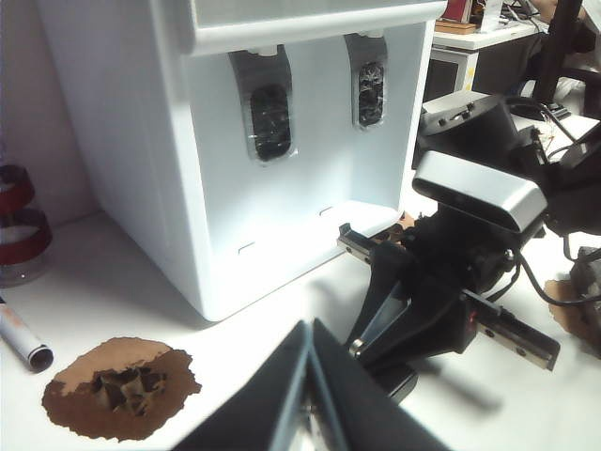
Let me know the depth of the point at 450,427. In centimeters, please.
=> 28.8 centimeters from the camera.
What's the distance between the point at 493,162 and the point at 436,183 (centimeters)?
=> Estimated: 6.6 centimeters.
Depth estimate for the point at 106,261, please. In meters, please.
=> Close to 0.439 meters.
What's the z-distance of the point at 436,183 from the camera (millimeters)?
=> Its depth is about 256 millimeters.
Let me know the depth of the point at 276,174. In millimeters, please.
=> 383 millimeters from the camera.
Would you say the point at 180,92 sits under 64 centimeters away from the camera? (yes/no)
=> yes
